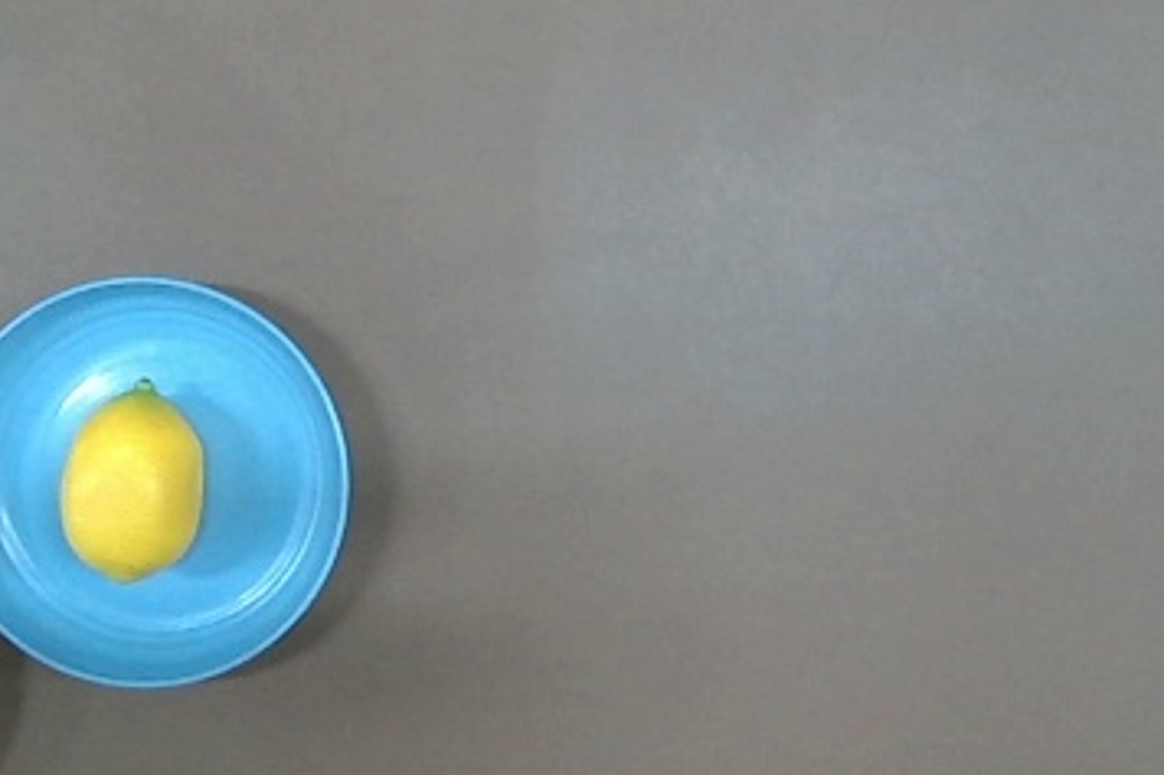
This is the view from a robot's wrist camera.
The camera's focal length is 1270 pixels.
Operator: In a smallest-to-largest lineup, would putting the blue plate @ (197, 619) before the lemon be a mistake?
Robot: Yes.
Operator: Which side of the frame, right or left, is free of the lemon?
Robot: Right.
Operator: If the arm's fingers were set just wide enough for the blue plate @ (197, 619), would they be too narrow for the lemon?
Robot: No.
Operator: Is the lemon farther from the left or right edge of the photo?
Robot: Right.
